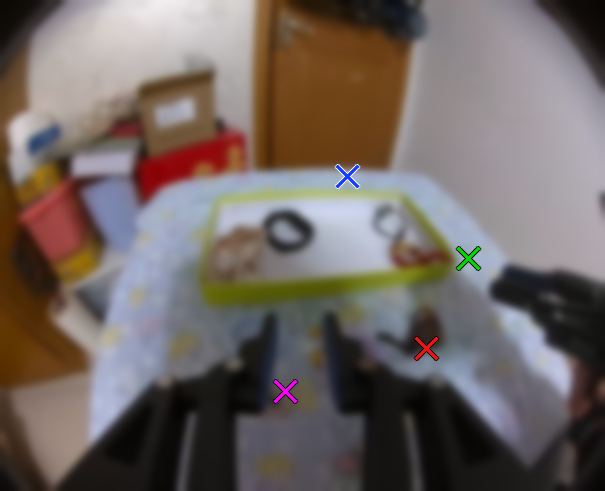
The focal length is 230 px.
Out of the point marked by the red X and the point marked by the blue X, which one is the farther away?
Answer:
The point marked by the blue X.
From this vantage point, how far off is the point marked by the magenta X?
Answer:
16.0 centimetres.
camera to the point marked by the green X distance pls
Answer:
28.1 centimetres.
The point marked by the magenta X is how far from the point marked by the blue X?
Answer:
39.0 centimetres.
